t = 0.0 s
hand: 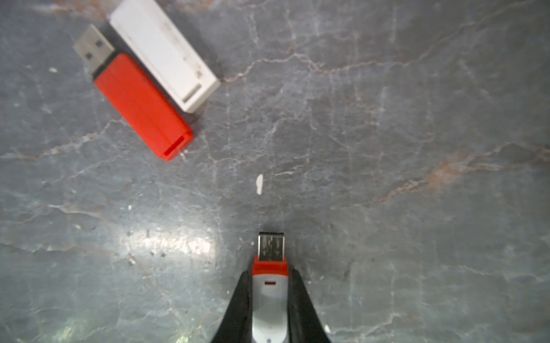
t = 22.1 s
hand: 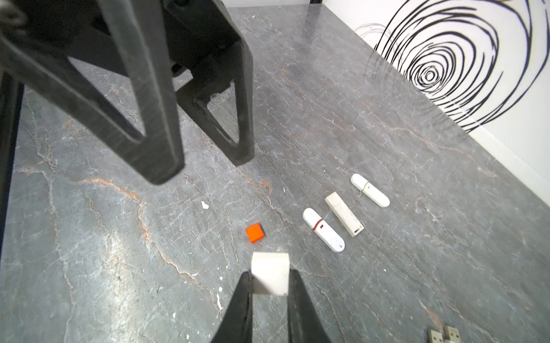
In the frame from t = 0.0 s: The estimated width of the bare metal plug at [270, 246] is 12mm.
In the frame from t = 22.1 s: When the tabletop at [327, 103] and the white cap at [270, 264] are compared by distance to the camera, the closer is the white cap.
